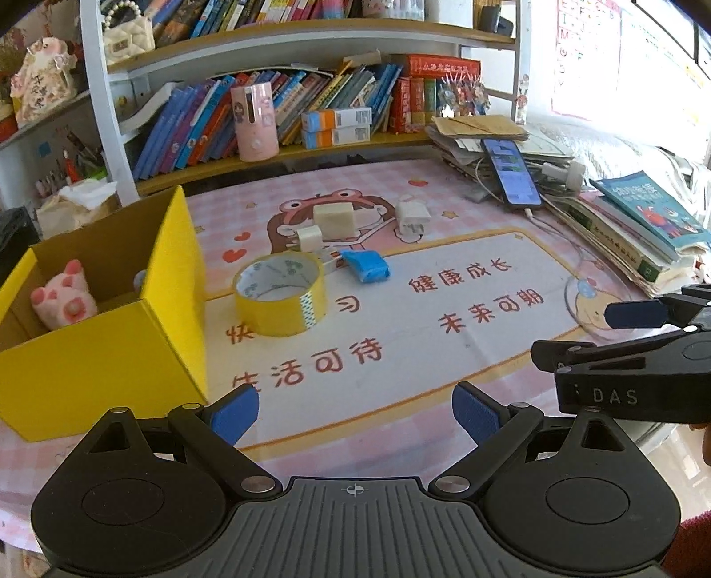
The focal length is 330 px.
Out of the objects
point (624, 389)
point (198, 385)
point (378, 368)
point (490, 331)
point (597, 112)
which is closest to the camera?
point (624, 389)

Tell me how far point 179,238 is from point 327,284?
16.4 cm

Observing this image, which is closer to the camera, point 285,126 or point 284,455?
point 284,455

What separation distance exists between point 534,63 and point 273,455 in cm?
135.7

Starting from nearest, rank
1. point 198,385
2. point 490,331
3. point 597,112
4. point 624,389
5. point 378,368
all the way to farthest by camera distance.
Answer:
point 624,389 < point 198,385 < point 378,368 < point 490,331 < point 597,112

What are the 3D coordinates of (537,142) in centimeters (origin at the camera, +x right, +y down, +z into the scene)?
(37.0, -33.9, 55.0)

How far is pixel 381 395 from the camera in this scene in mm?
255

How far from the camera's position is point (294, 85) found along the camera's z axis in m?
0.588

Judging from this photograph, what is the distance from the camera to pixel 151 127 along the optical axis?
55.6cm

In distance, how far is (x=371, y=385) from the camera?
0.262 meters

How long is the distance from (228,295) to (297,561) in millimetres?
343

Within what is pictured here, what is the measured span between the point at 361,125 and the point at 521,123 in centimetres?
42.1

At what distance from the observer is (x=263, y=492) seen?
0.185 feet

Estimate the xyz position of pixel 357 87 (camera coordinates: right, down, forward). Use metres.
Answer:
(0.000, -0.496, 0.629)

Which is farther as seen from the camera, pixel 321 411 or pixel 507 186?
pixel 507 186

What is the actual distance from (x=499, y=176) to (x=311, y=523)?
0.569m

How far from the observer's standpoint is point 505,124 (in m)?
0.562

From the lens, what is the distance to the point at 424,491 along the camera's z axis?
0.058 metres

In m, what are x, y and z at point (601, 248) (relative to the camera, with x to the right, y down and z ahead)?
(0.363, -0.088, 0.391)

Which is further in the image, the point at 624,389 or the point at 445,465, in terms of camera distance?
the point at 445,465

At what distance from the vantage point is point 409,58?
2.050ft

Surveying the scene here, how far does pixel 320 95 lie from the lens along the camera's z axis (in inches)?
24.04

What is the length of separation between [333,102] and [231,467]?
756 millimetres
